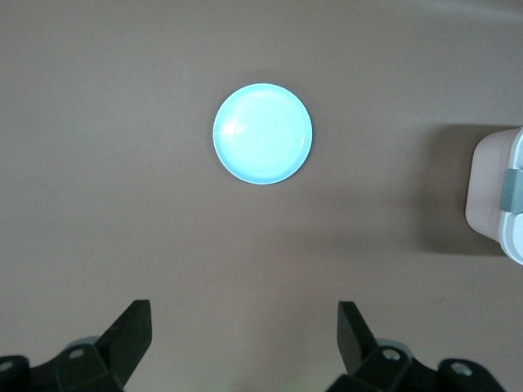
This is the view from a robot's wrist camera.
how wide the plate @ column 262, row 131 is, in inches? 7.3 in
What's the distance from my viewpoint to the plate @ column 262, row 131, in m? 0.602 m
